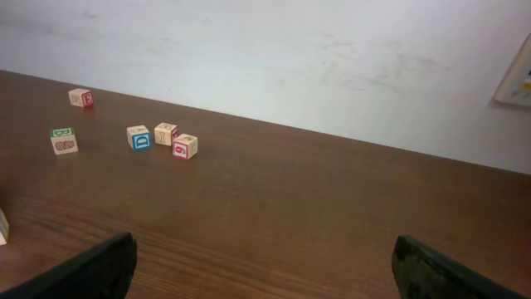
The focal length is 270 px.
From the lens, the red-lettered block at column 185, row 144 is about 44.5 cm away.
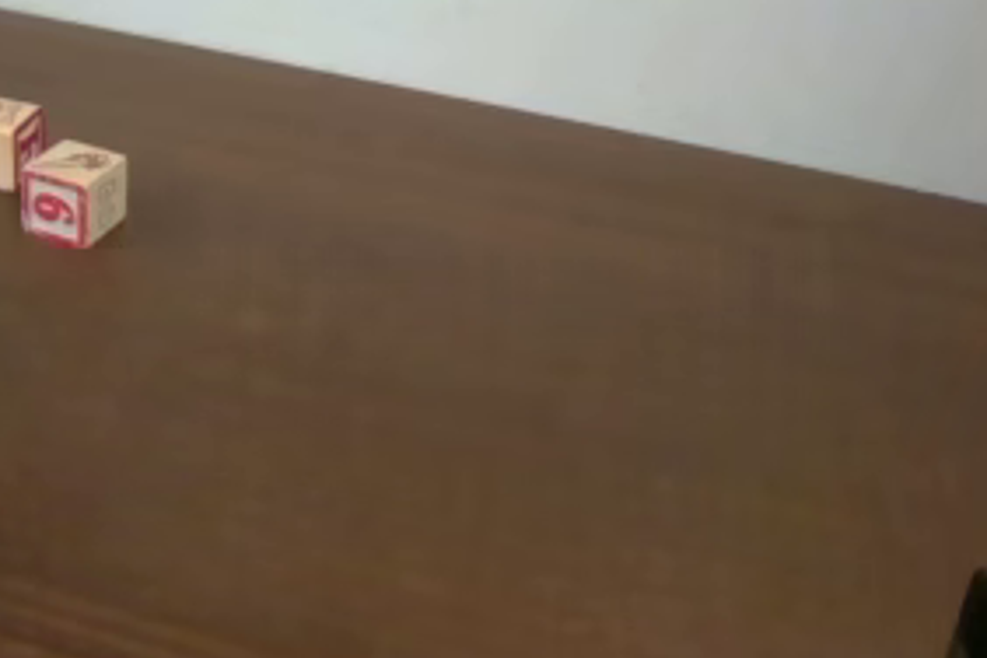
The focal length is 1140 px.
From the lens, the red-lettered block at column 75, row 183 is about 44.5 cm away.
